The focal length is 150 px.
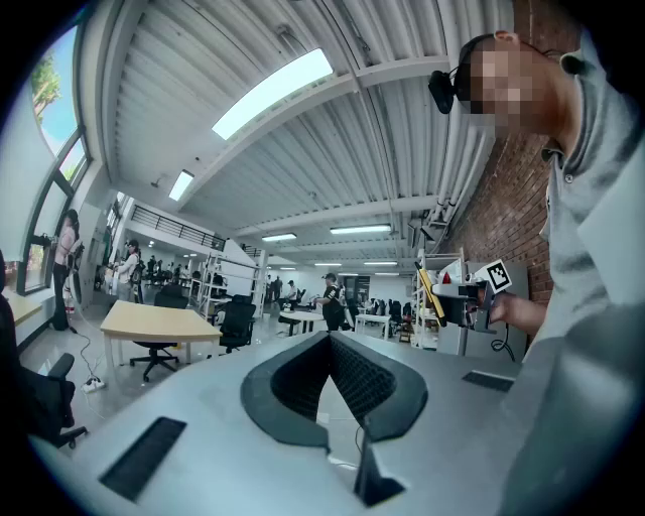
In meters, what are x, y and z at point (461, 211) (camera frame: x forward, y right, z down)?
(1.942, 2.163, -0.766)

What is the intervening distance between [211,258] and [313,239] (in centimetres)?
327.6

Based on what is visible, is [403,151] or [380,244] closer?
[403,151]

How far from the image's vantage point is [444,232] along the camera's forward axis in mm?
2516

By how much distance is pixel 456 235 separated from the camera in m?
2.303

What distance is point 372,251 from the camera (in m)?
5.260

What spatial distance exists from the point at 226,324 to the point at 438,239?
4499 millimetres

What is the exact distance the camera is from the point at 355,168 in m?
1.930

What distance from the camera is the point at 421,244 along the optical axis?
3.686m

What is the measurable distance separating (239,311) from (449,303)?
282.3cm

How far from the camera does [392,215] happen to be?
8.452 ft

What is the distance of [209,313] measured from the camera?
3.565 m

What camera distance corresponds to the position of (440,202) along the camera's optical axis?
5.687 feet

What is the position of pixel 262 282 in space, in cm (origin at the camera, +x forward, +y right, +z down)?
(536.5, -230.2, 87.1)

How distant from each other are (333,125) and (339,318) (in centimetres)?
297.4

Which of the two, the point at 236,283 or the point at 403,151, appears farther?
the point at 236,283

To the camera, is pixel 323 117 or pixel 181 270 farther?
pixel 181 270
